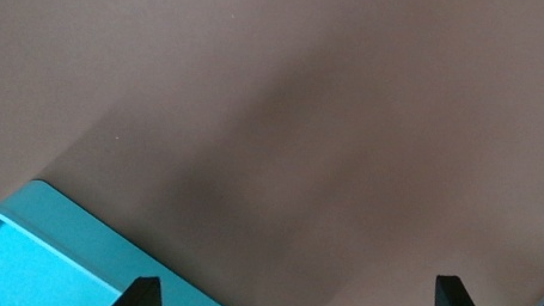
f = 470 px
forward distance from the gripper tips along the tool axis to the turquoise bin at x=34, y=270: 29 centimeters
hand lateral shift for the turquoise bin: Left 29 centimeters
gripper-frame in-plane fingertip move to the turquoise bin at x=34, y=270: Left 29 centimeters, down 13 centimeters
